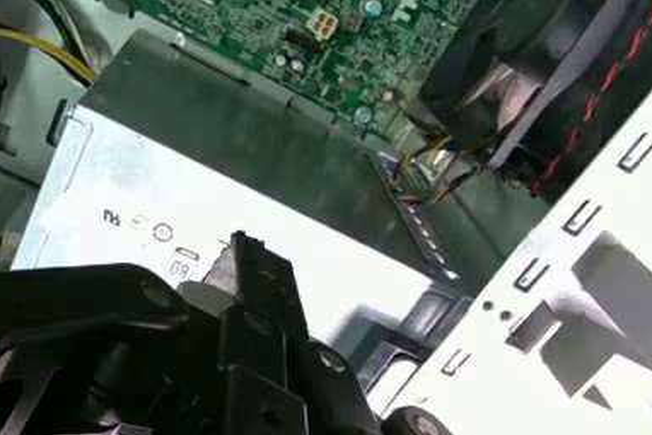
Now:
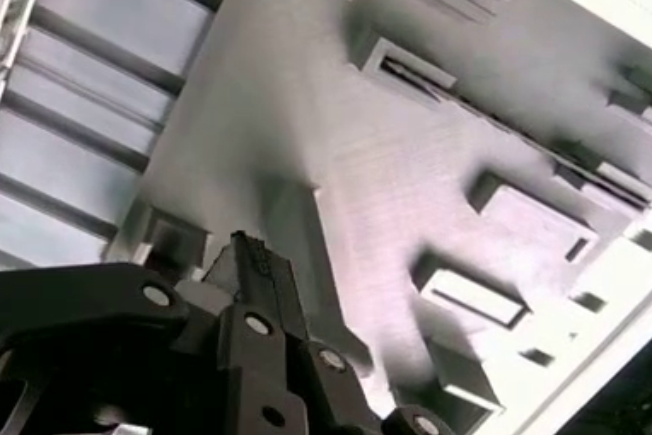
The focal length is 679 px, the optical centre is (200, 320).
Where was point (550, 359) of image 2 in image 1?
out of view
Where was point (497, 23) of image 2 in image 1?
out of view
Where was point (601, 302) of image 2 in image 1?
out of view
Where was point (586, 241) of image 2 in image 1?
out of view
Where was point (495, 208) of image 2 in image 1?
out of view
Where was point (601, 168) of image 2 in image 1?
out of view
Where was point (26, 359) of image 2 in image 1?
on the gripper
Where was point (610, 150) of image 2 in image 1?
out of view
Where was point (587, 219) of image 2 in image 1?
out of view
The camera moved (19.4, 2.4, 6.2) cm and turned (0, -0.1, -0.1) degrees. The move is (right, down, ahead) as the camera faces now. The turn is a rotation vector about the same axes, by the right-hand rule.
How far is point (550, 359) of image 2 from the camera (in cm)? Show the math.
In image 1: out of view, so can't triangulate
Estimated depth ≈ 37.0 cm
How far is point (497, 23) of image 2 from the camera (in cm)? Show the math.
In image 1: out of view, so can't triangulate
Estimated depth ≈ 27.5 cm
